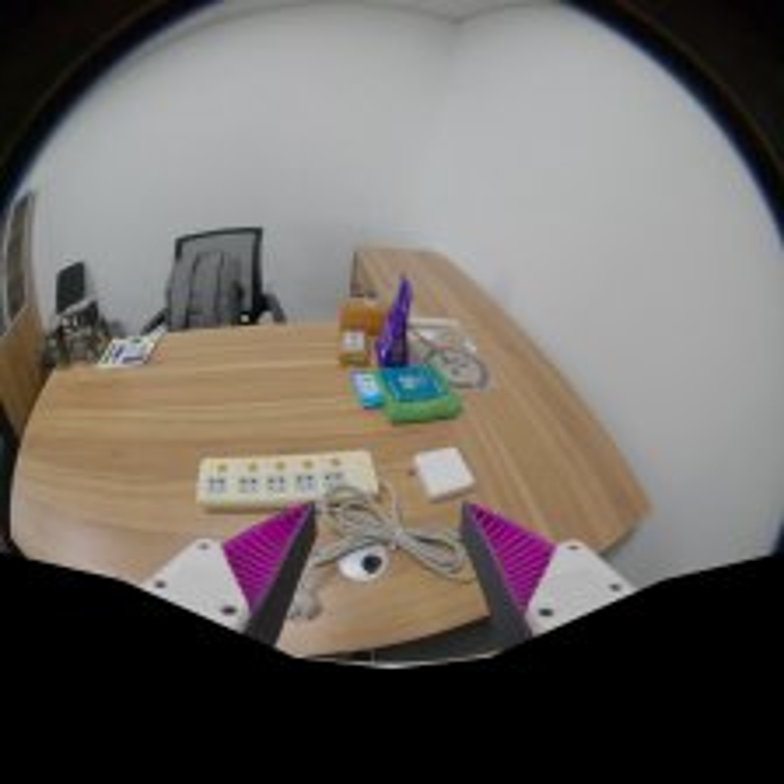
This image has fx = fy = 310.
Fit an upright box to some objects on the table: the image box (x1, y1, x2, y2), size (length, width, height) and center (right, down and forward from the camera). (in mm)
- white power adapter: [413, 448, 476, 500], [81, 81, 26], [79, 134, 479] mm
- blue packet: [354, 371, 385, 410], [87, 45, 22], [-52, -2, 602] mm
- green package: [374, 360, 462, 424], [156, 115, 28], [50, 10, 609] mm

